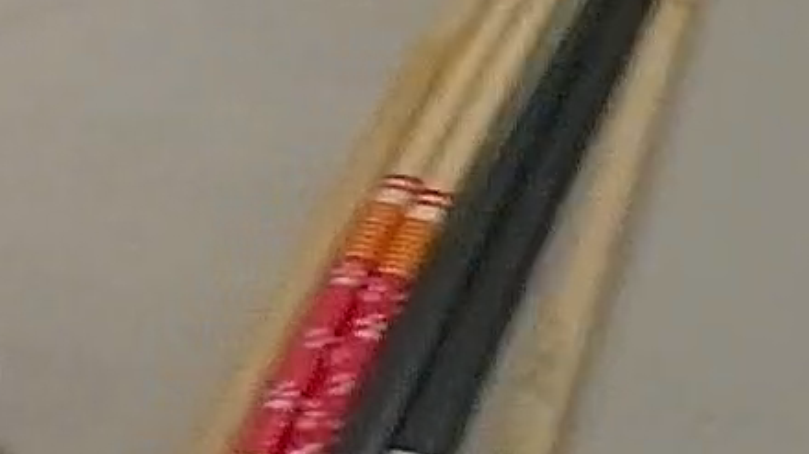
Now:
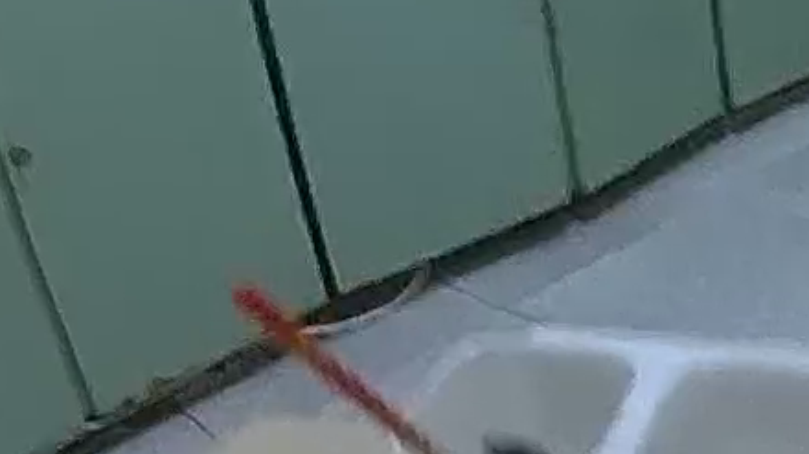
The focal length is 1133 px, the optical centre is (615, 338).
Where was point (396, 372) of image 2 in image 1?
out of view
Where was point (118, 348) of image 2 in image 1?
out of view
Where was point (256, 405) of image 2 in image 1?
out of view
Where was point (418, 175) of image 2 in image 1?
out of view
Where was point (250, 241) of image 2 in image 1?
out of view
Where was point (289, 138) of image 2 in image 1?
out of view
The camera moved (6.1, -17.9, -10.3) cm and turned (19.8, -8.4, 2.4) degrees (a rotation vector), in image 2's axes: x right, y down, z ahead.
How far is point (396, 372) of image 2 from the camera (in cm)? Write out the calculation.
In image 1: out of view, so can't triangulate
Depth ~ 163.2 cm
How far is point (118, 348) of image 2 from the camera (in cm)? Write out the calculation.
In image 1: out of view, so can't triangulate
Depth ~ 150.4 cm
